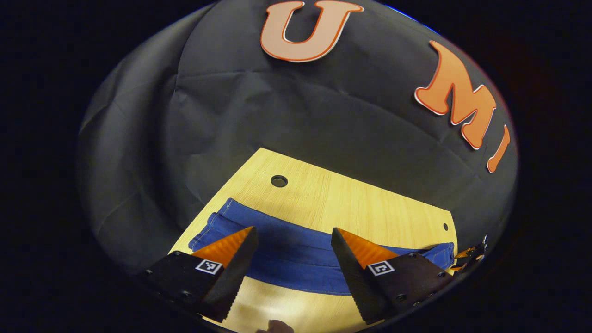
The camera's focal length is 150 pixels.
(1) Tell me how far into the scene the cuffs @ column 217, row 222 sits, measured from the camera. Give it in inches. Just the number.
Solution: 12.0
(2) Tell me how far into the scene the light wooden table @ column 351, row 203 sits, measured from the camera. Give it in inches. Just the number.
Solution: 18.4
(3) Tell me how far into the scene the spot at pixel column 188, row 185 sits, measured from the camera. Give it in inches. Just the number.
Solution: 23.3
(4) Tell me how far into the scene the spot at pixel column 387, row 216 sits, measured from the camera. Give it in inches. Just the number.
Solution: 17.4
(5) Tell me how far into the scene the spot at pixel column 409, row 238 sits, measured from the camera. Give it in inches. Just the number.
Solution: 14.3
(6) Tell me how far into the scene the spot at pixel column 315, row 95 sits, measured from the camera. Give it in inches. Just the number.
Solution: 14.3
